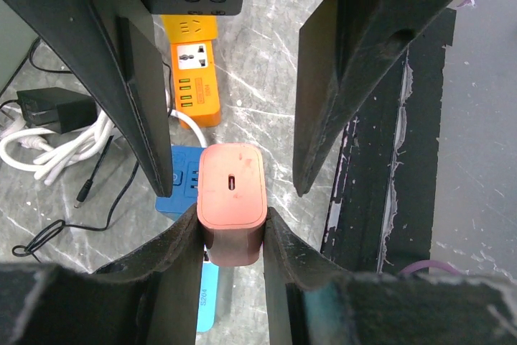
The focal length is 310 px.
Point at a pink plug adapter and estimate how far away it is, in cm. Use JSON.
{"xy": [231, 199], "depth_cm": 12.3}
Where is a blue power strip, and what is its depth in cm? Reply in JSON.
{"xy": [172, 206], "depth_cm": 25.5}
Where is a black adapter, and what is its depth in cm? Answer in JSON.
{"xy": [58, 109], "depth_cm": 30.1}
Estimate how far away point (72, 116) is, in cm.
31.0
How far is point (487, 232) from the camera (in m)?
0.35
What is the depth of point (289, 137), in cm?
37.7
